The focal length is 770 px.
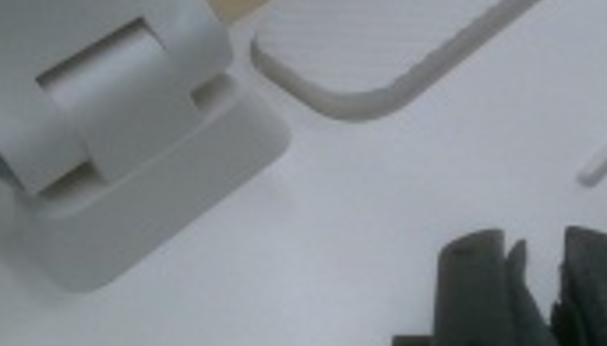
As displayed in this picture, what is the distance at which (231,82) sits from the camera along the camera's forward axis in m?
0.136

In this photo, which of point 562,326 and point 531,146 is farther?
point 531,146

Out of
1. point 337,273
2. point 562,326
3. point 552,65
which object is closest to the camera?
point 562,326

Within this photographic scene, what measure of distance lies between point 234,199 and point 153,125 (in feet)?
0.065

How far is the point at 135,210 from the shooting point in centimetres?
13.0

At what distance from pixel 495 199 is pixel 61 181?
0.068 m

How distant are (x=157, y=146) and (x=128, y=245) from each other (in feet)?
0.055

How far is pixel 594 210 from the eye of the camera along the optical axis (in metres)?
0.122

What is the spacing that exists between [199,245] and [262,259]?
0.012 m

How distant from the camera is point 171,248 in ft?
0.440

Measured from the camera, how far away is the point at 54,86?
119 millimetres

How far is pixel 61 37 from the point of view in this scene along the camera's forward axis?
11.9 cm

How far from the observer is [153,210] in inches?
5.20

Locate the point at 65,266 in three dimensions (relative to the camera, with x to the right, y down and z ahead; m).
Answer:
(-0.036, 0.015, 0.130)

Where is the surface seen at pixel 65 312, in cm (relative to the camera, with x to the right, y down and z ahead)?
(-3.7, 2.2, 13.0)

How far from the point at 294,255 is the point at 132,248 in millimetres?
26

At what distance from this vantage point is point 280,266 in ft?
0.418

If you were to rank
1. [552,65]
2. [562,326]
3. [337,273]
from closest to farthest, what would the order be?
1. [562,326]
2. [337,273]
3. [552,65]

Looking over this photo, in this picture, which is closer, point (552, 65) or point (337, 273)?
point (337, 273)

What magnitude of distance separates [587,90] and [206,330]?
0.081m

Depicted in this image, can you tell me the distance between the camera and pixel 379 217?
13.0cm

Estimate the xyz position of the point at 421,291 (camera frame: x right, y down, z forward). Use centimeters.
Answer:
(1.8, 1.8, 11.9)
